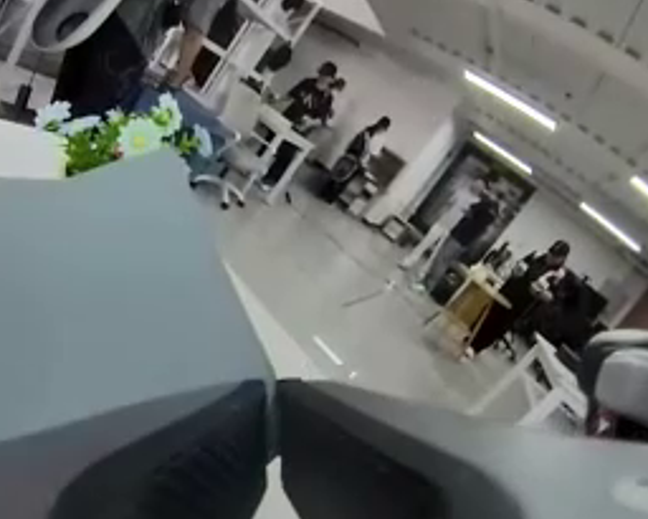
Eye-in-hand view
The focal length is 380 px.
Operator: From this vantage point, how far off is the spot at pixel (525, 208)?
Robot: 5.93 m
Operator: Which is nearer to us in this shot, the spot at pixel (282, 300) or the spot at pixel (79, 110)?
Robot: The spot at pixel (79, 110)
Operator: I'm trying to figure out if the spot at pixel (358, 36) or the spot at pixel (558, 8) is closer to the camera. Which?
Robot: The spot at pixel (558, 8)
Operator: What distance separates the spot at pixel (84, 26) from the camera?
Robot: 1.06 m
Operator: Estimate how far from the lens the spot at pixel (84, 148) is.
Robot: 0.26 m
